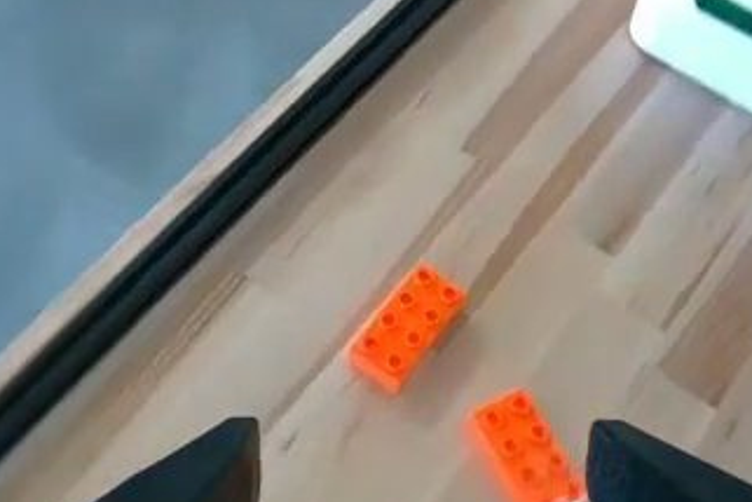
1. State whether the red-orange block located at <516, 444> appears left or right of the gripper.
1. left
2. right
2
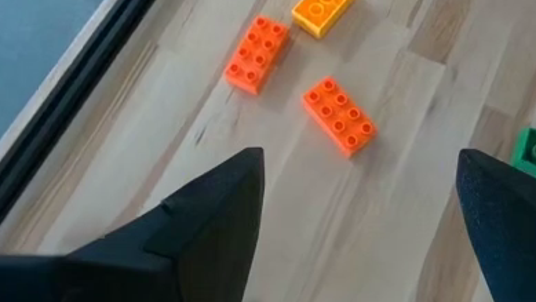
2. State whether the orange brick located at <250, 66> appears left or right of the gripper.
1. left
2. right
1
